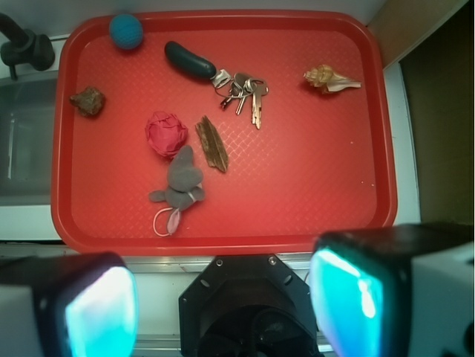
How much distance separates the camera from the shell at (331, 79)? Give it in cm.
28.9 cm
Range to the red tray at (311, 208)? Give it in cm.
29.5 cm
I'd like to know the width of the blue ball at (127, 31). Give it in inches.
1.6 in
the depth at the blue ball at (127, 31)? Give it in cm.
28.4 cm
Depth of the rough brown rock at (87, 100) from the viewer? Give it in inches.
11.4 in
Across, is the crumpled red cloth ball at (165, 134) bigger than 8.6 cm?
No
